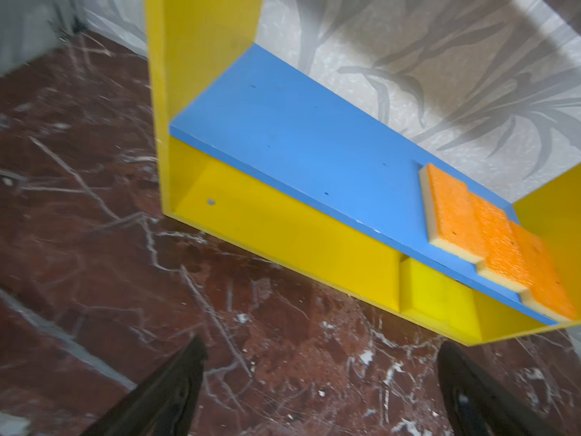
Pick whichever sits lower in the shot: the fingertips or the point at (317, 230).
The fingertips
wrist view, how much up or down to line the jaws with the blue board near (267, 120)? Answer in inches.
Up by 2.2 inches
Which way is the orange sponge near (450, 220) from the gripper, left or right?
Right
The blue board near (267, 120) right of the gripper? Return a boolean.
False
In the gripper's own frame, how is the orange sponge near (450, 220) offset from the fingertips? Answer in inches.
Right by 6.1 inches, down by 1.7 inches and forward by 7.4 inches
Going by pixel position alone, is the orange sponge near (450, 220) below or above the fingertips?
Above
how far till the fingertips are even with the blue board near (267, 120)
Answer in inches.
8.7 inches
